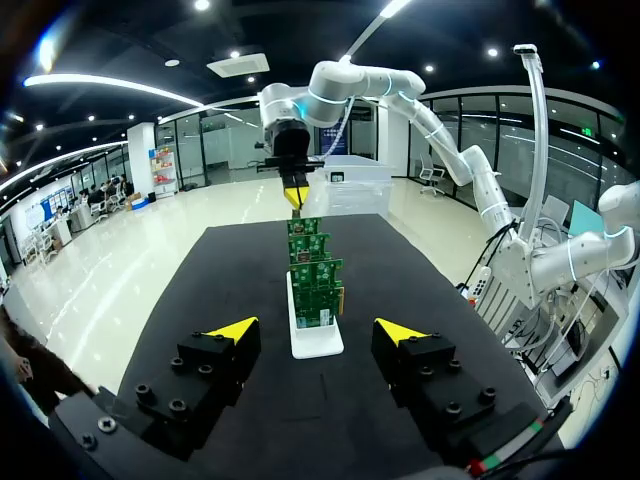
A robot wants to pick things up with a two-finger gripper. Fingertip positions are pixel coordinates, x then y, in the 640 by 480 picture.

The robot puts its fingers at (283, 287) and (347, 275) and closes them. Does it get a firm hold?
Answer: Yes

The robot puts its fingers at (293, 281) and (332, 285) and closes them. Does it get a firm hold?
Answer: No

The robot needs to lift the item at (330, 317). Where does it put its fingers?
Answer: [[285, 285], [347, 280]]

